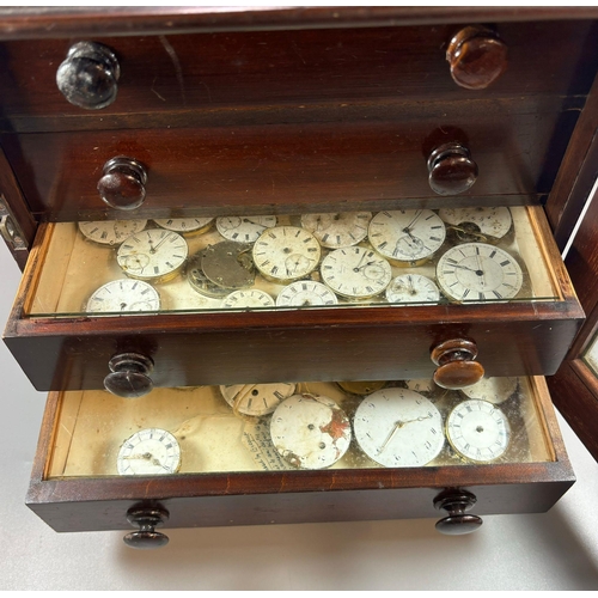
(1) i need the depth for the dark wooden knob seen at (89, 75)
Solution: The dark wooden knob seen at (89, 75) lies at roughly 420 mm from the camera.
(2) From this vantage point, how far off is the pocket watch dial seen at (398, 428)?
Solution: Relative to the camera, the pocket watch dial seen at (398, 428) sits at a depth of 547 mm.
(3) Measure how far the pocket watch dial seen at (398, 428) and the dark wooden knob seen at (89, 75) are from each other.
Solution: Going straight from the pocket watch dial seen at (398, 428) to the dark wooden knob seen at (89, 75) covers 243 mm.
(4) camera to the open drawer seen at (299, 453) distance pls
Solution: The depth of the open drawer seen at (299, 453) is 539 mm.
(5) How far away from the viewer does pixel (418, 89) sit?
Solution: The image puts pixel (418, 89) at a depth of 461 mm.
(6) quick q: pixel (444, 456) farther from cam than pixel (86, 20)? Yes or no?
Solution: yes
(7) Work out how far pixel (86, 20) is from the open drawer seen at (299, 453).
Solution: Straight-line distance, pixel (86, 20) to the open drawer seen at (299, 453): 243 mm.
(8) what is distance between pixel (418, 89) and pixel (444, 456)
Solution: The actual distance between pixel (418, 89) and pixel (444, 456) is close to 191 mm.
